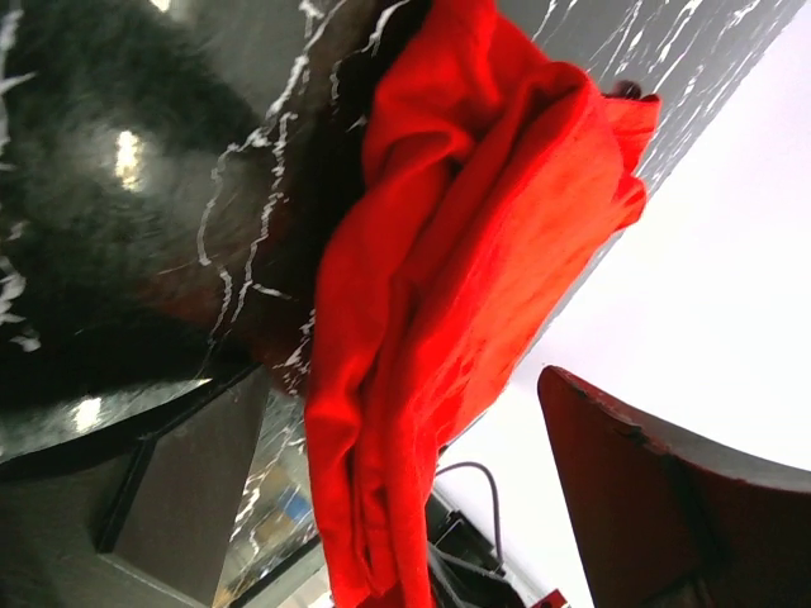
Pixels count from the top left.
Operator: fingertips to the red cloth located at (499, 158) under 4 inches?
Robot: Yes
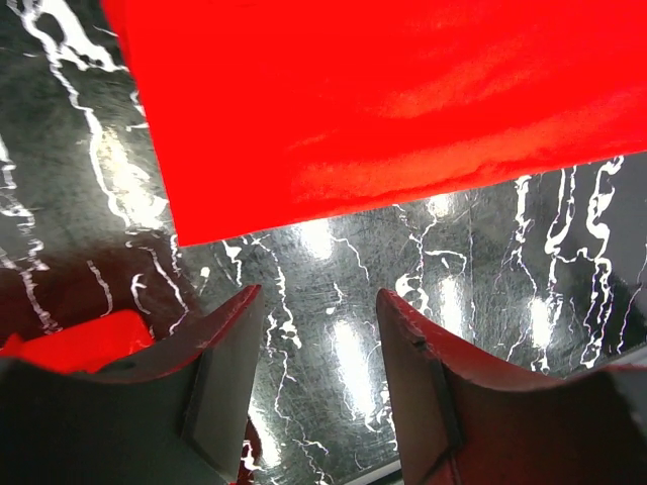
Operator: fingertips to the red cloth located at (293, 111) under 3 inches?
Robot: No
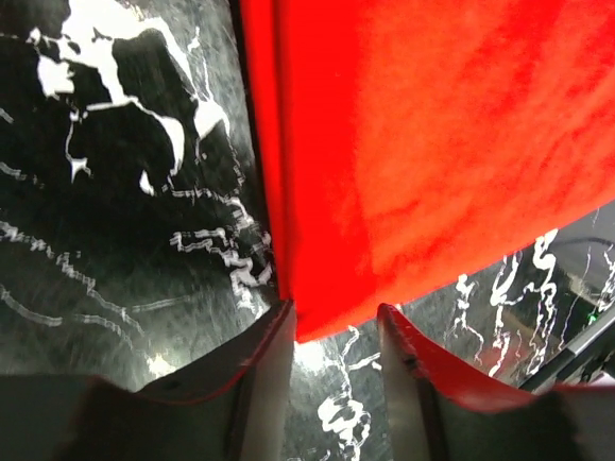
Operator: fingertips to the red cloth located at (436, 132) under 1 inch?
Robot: No
